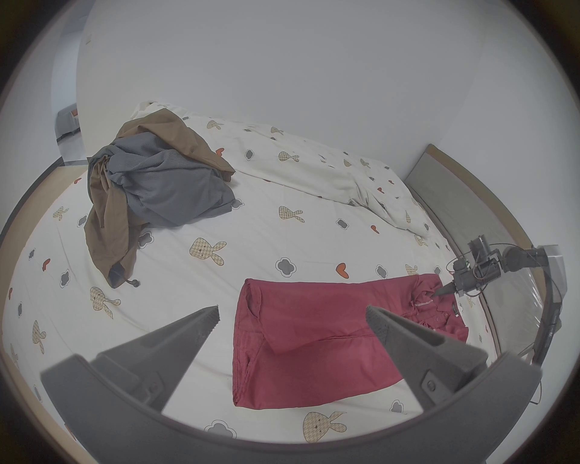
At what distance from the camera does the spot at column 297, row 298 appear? 27.3 centimeters
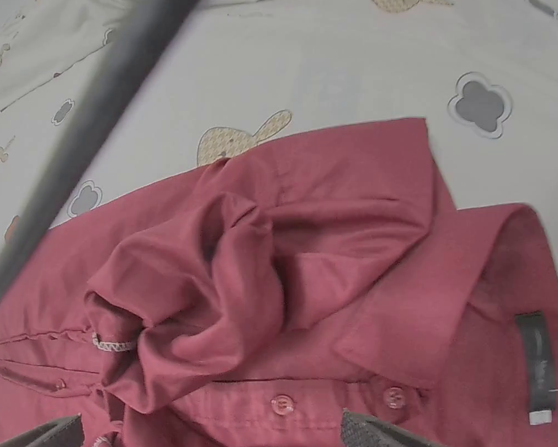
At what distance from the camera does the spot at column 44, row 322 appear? 17.3 centimeters
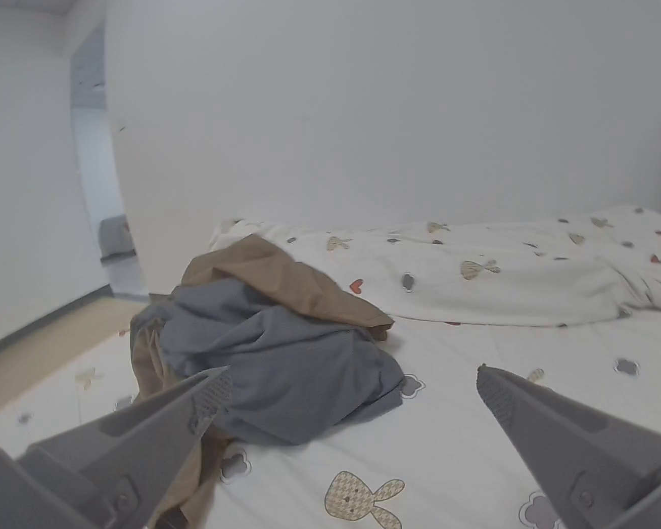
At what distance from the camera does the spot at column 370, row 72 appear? 79.7 centimeters
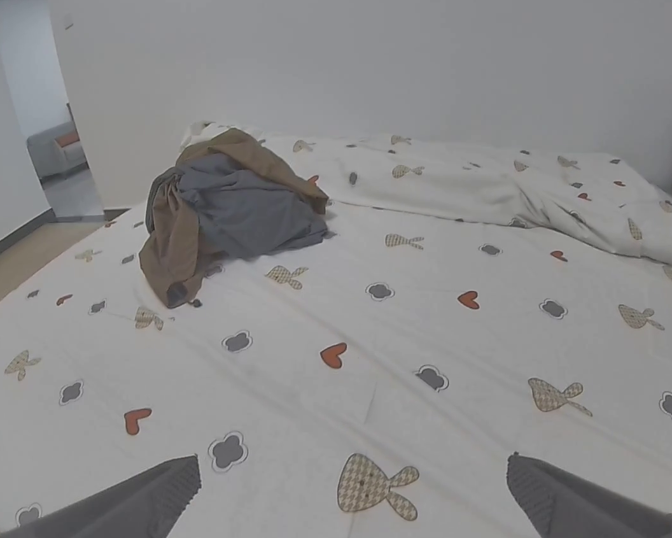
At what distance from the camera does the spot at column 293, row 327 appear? 48.3 centimeters
